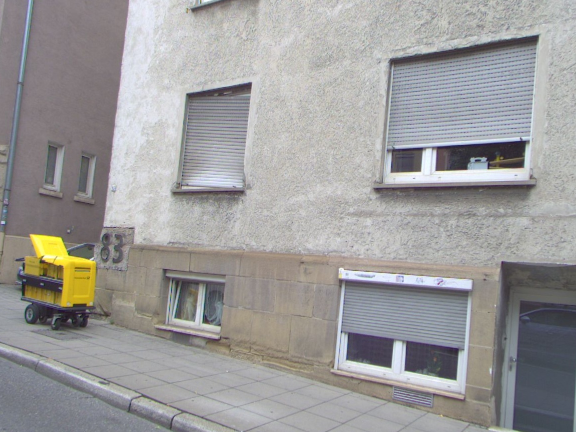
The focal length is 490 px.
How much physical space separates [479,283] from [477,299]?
19 centimetres

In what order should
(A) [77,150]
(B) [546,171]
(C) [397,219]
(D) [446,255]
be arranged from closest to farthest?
(B) [546,171] → (D) [446,255] → (C) [397,219] → (A) [77,150]

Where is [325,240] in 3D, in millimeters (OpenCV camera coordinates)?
(529, 338, 6902)

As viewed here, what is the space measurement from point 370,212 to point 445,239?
3.53 ft

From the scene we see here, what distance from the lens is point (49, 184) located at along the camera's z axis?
14.3 meters

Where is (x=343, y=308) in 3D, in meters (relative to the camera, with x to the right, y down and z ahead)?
(0.76, 1.21, 6.54)

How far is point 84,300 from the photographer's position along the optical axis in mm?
8381

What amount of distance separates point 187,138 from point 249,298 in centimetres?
316

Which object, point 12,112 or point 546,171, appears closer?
point 546,171

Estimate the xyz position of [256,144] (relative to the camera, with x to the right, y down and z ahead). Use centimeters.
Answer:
(-48, -107, 787)

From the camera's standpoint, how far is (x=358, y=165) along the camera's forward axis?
6.75 meters

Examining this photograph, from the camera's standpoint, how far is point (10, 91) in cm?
1340

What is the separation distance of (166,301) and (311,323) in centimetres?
309

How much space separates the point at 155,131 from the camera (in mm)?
9336

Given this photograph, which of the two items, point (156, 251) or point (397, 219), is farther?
point (156, 251)

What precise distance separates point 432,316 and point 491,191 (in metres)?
1.59

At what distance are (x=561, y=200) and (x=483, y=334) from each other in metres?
1.66

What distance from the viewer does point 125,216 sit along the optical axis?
31.1 feet

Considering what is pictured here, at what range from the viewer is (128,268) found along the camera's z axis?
9.05 meters

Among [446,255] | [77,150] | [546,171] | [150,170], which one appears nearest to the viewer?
[546,171]

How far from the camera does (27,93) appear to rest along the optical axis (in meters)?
13.8

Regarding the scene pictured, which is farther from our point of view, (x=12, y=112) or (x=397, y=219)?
(x=12, y=112)

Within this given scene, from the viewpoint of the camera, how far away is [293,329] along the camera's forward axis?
6.85 meters
